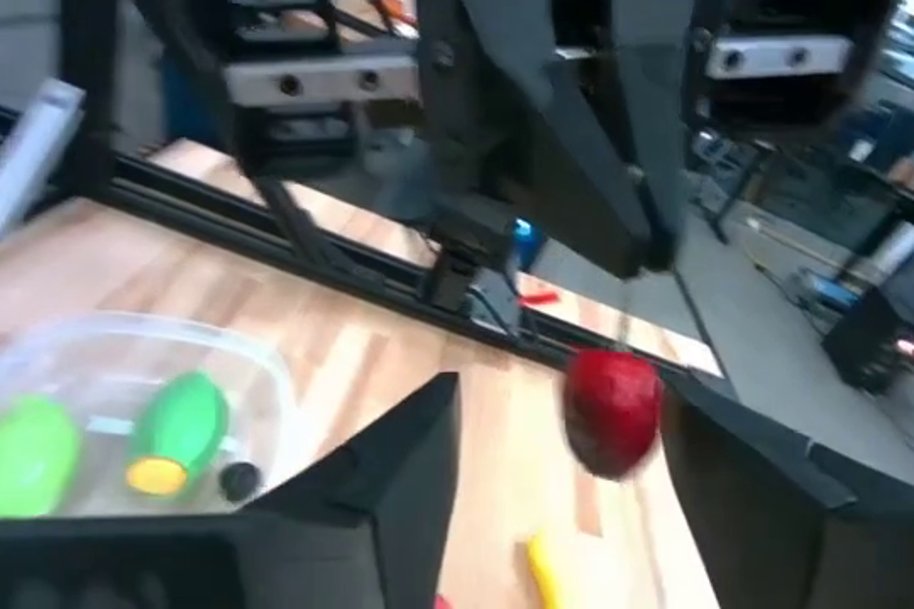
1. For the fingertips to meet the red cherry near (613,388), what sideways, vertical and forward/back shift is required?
Right by 0.6 cm; up by 0.6 cm; back by 0.8 cm.
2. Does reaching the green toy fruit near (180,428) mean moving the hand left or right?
Left.
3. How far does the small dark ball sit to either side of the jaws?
Left by 18.7 cm.
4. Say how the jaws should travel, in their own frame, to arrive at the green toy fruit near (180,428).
Left by 21.3 cm; down by 12.7 cm; forward by 18.1 cm.
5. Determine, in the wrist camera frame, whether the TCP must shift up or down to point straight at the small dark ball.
Down.
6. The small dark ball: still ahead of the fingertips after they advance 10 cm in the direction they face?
Yes.
